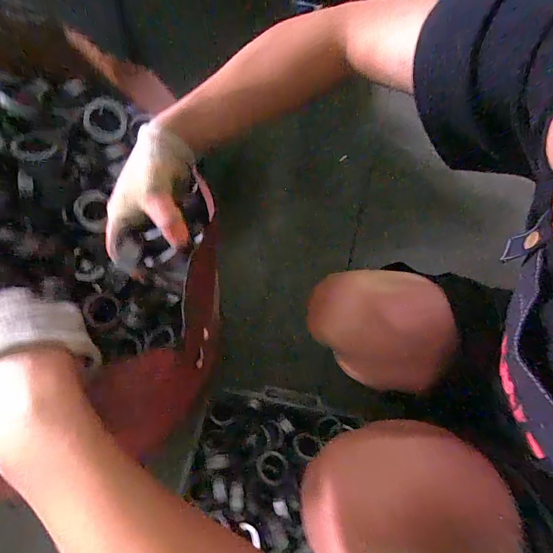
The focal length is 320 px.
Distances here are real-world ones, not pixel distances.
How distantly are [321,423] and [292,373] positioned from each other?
0.101 m

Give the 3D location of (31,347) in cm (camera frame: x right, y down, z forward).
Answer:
(-15.4, 4.5, 20.2)

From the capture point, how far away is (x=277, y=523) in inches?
18.88

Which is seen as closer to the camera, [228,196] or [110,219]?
[110,219]

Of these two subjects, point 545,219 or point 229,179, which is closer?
point 545,219

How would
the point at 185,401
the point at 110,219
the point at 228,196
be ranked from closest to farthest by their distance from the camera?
the point at 110,219
the point at 228,196
the point at 185,401

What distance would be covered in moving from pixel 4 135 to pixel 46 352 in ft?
1.261

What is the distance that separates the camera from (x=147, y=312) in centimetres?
48.3

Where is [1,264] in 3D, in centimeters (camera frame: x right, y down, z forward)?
(-35.5, -1.6, 41.6)

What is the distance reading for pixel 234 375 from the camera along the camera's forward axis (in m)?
0.601

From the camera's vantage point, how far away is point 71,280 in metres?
0.471

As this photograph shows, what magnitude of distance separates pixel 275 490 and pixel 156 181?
19.46 inches

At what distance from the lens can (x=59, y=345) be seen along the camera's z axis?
0.701ft

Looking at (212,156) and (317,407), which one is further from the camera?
(317,407)

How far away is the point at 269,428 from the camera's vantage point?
0.578m

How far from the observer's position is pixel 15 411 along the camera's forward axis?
0.624 feet

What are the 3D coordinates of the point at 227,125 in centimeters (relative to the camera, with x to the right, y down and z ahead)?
(-5.6, -17.4, 37.2)

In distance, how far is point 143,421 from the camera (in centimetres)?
53.4

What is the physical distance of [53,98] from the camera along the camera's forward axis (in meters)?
0.453

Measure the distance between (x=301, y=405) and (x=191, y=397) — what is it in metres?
0.202

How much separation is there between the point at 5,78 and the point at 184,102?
347 mm

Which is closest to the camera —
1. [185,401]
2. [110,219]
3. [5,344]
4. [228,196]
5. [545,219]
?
[5,344]

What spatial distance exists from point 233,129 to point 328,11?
0.150 metres
